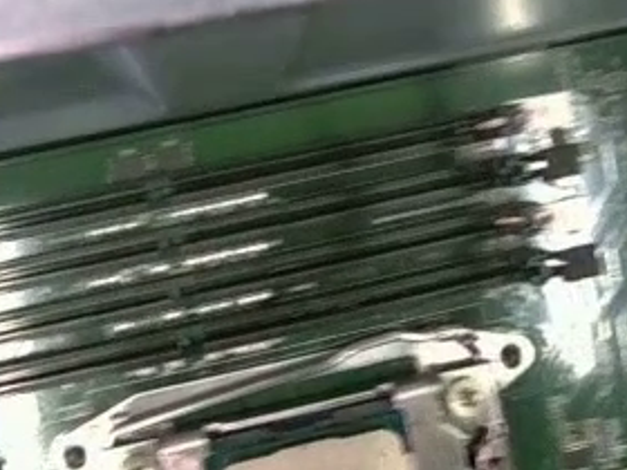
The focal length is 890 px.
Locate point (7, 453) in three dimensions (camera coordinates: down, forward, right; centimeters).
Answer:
(4.5, 18.5, -6.4)

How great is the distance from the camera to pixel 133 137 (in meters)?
0.18

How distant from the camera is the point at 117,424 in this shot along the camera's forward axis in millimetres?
184

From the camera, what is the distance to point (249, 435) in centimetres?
18.4

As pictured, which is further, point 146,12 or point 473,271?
point 473,271

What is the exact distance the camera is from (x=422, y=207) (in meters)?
0.19

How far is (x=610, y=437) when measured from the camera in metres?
0.20

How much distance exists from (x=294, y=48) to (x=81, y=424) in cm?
9.8

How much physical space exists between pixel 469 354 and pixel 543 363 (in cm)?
1.8

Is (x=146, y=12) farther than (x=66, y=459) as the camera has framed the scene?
No

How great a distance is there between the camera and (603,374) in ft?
0.65

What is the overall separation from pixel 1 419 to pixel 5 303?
0.03 meters

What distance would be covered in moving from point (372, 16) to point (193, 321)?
89 mm

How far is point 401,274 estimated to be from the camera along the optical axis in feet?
0.62

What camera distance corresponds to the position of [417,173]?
188mm

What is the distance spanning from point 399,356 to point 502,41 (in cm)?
6.9

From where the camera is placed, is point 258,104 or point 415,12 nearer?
point 415,12

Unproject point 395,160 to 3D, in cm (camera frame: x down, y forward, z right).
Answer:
(-1.6, 18.8, 1.7)

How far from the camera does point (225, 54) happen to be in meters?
0.12

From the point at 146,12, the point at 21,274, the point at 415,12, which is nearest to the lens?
the point at 146,12

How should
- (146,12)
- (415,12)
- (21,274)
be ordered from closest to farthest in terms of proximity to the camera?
(146,12) → (415,12) → (21,274)

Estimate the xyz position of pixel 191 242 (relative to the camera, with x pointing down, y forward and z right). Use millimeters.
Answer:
(2, 185, -25)
